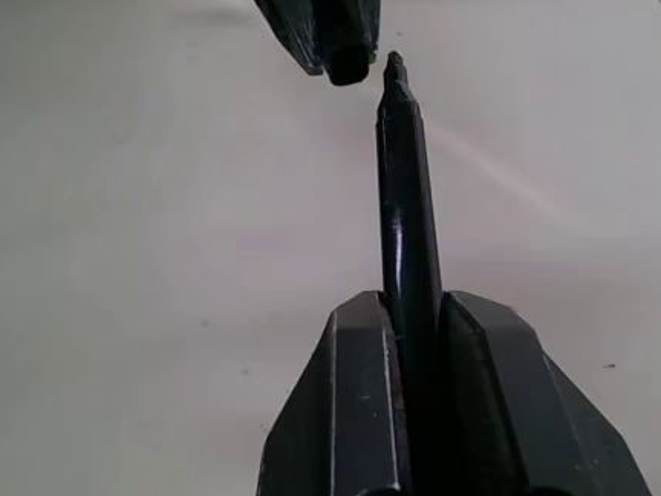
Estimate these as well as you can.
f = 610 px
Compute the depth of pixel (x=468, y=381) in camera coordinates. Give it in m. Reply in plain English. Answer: I'd estimate 0.07 m.
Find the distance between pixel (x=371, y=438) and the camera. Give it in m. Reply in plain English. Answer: Roughly 0.06 m.
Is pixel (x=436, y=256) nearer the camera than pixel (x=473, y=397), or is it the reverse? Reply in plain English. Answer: Closer: pixel (x=473, y=397)
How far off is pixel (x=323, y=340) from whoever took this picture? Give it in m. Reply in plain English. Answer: 0.08 m or so.
